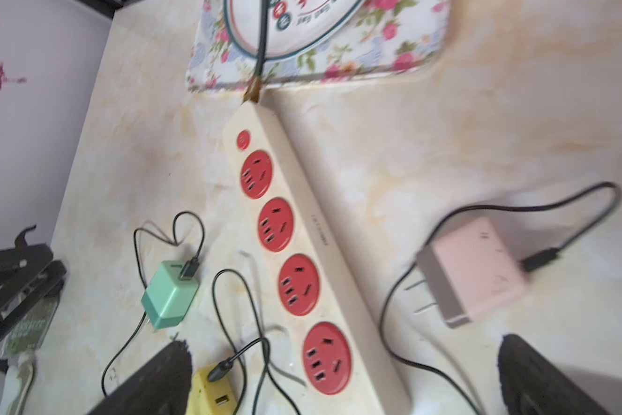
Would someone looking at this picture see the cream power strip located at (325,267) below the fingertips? no
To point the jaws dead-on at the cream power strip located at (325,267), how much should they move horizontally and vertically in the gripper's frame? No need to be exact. 0.01 metres to the left, 0.05 metres down
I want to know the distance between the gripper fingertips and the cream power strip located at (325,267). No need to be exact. around 0.11 metres
